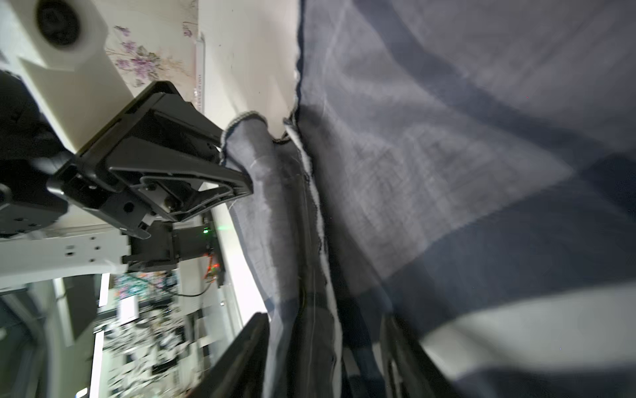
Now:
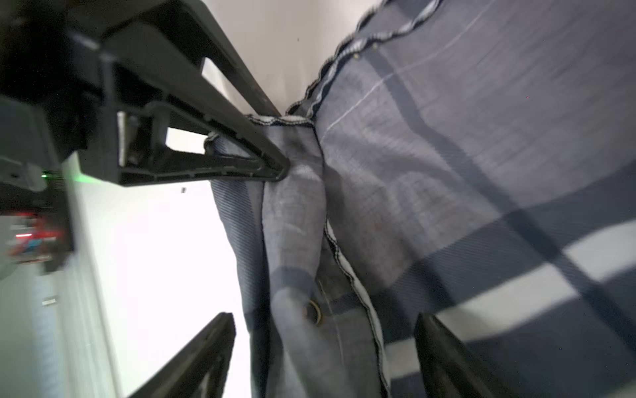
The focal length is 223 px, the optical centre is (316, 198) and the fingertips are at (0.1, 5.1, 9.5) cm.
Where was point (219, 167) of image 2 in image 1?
[212, 196]
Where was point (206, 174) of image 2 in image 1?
[210, 203]
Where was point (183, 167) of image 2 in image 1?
[197, 202]
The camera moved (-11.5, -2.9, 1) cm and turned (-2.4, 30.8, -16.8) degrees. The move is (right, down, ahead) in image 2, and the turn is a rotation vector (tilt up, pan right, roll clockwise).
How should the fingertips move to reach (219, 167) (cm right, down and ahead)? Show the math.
Match in image 1: (212, 196)
Lens distortion: small
Corrected for the turn = (212, 196) rotated by (2.4, -30.8, 16.8) degrees = (1, 109)
Disparity in x = 1 - 219 = -218 px
Pixels from centre = 1 - 316 = -315 px
Depth = (focal length * move right - pixels from centre * move ahead) / disparity = (223 * (-11.5) - (-315) * 1) / (-218) = (-2564.5 - (-315)) / (-218) = -2249.5 / (-218) = 10.3 cm
Right of the camera = (x - centre x) * depth / focal length = (219 - 316) * 10.3 / 223 = -4.5 cm
Down from the camera = (y - centre y) * depth / focal length = (167 - 198) * 10.3 / 223 = -1.4 cm
From the fingertips = (right, down, depth) - fingertips = (-4.5, -1.4, 10.3) - (0.1, 5.1, 9.5) = (-4.6, -6.5, 0.8) cm
Between the fingers? no
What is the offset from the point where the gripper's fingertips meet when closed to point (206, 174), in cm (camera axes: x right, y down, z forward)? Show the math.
Match in image 1: (210, 203)
Lens distortion: small
Corrected for the turn = (210, 203) rotated by (2.4, -30.8, 16.8) degrees = (-8, 118)
Disparity in x = -8 - 206 = -214 px
Pixels from centre = -8 - 316 = -324 px
Depth = (focal length * move right - pixels from centre * move ahead) / disparity = (223 * (-11.5) - (-324) * 1) / (-214) = (-2564.5 - (-324)) / (-214) = -2240.5 / (-214) = 10.5 cm
Right of the camera = (x - centre x) * depth / focal length = (206 - 316) * 10.5 / 223 = -5.2 cm
Down from the camera = (y - centre y) * depth / focal length = (174 - 198) * 10.5 / 223 = -1.1 cm
From the fingertips = (right, down, depth) - fingertips = (-5.2, -1.1, 10.5) - (0.1, 5.1, 9.5) = (-5.3, -6.2, 1.0) cm
Between the fingers? no
